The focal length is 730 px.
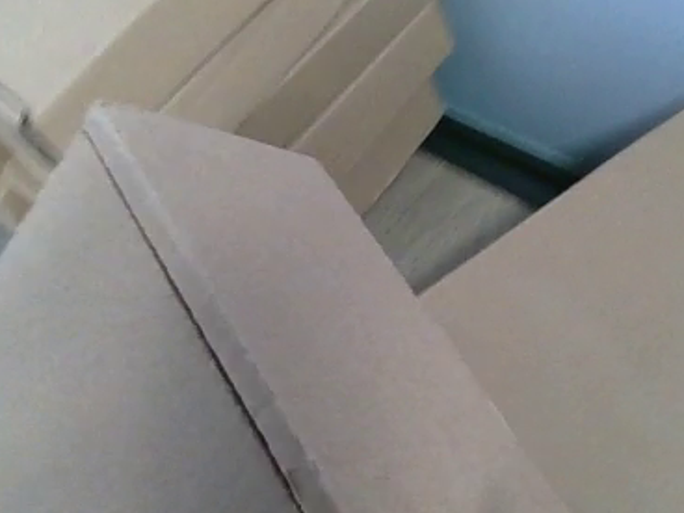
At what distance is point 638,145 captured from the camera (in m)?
0.307

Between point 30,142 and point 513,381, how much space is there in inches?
7.53

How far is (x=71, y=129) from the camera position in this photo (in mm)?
254

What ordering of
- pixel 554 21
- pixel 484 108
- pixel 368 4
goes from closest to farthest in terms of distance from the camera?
pixel 368 4
pixel 554 21
pixel 484 108

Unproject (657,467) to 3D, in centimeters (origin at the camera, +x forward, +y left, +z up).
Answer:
(24.1, -10.7, -7.2)

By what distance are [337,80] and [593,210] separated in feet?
0.416

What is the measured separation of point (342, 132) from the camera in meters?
0.353

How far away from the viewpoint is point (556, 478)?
0.807 feet

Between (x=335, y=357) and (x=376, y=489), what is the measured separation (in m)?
0.024

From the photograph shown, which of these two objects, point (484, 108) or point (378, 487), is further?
point (484, 108)

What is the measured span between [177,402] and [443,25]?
1.026 ft

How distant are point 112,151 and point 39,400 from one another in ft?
0.137

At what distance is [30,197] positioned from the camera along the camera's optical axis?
1.239 ft

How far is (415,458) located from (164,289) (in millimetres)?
44

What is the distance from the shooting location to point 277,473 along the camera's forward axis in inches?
3.57

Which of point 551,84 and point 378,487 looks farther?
point 551,84

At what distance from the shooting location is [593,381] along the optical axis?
260 mm

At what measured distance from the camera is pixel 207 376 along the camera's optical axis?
0.320 feet

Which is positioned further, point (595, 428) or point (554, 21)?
point (554, 21)

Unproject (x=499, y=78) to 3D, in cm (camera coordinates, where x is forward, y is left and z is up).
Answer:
(41.2, -8.7, 9.8)

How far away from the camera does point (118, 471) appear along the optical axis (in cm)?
10.5

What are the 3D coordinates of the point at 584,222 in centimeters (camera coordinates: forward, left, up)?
(29.4, -9.8, 1.4)

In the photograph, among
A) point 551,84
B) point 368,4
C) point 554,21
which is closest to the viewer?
point 368,4
